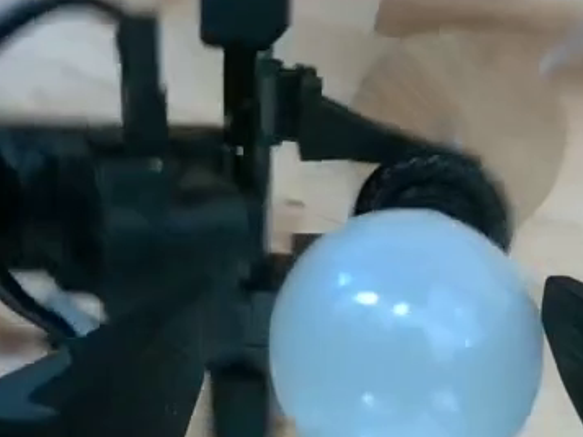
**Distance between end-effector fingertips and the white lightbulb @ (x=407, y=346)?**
about 1.6 cm

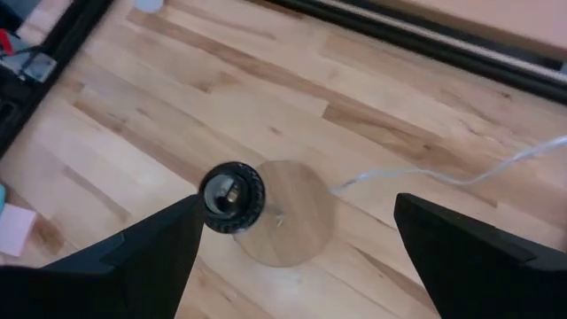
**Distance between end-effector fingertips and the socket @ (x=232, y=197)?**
about 11.4 cm

